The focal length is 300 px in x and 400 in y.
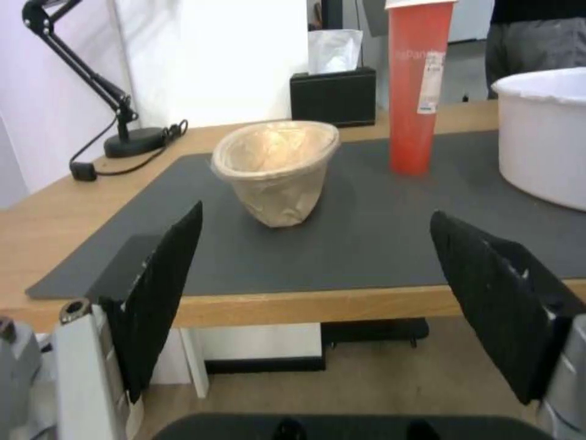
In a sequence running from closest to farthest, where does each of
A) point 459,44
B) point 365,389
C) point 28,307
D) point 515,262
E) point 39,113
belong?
point 515,262 → point 28,307 → point 39,113 → point 365,389 → point 459,44

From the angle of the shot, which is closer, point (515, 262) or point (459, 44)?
point (515, 262)

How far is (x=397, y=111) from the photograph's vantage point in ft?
1.351

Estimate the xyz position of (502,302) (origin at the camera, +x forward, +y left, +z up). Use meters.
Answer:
(0.085, -0.060, -0.018)

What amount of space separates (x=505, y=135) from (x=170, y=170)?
52.7 centimetres

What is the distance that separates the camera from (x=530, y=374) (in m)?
0.077

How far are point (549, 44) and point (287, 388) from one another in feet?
4.031

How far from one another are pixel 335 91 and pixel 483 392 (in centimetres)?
95.0

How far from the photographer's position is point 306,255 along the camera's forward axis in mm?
304

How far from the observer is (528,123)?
325 mm

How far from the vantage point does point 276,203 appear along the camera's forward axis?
31.1cm

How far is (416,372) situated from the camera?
1.119 meters

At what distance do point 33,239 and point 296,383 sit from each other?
0.938 meters

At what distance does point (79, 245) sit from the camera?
0.360 metres

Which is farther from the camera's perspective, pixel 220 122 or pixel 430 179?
pixel 220 122

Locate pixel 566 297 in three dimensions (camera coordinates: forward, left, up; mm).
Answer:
(73, -68, -14)

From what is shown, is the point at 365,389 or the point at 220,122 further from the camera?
the point at 365,389

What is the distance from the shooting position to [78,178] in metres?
0.571

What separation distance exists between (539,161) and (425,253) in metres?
0.166

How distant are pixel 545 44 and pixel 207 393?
57.79 inches

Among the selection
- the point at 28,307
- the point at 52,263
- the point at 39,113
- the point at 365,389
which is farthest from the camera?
the point at 365,389

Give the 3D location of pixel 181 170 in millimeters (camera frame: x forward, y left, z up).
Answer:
(556, 208, 72)

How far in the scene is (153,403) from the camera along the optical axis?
3.694 feet
